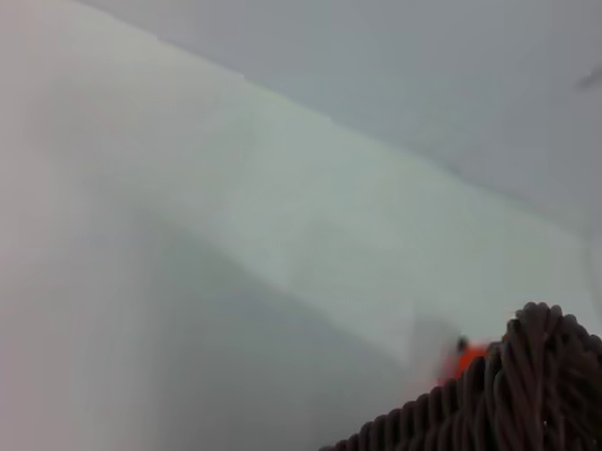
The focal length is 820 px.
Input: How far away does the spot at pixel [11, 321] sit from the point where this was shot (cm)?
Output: 31.0 centimeters.
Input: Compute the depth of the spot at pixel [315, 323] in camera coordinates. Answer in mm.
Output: 414 millimeters.
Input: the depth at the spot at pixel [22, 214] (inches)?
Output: 13.2 inches.
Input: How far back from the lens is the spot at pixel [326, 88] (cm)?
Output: 50.6 centimeters.
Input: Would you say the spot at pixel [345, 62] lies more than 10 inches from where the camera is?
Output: Yes.
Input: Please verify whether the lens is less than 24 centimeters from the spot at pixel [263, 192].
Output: No.
